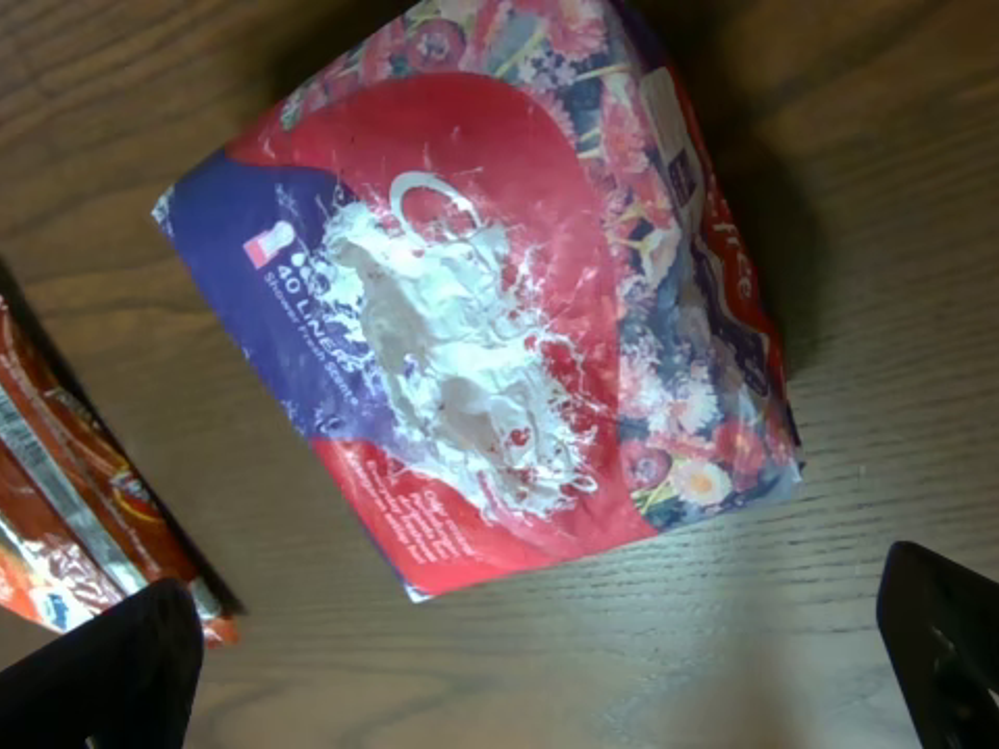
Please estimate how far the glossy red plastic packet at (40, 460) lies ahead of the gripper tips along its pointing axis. around 144 mm
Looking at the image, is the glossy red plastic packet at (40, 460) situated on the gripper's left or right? left
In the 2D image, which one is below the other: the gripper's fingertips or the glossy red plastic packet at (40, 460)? the gripper's fingertips
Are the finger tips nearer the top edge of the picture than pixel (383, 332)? no
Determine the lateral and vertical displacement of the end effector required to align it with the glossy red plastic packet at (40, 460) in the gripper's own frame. left: 183 mm; down: 65 mm
